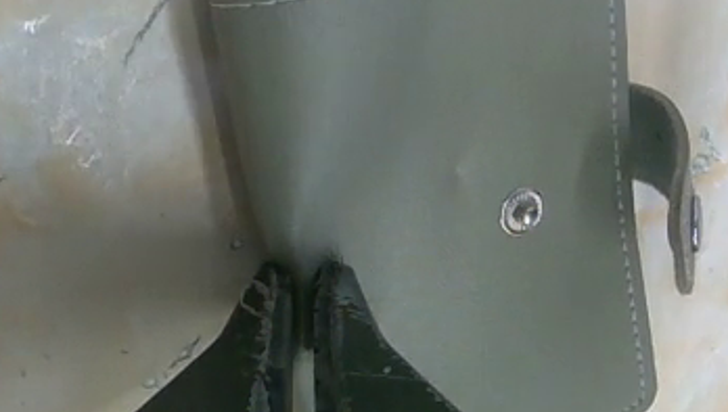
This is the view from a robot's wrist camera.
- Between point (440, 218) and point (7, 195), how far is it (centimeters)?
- 6.7 centimetres
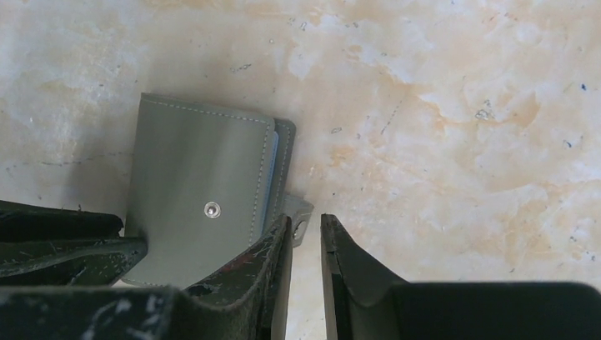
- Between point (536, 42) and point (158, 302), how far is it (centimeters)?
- 23.8 centimetres
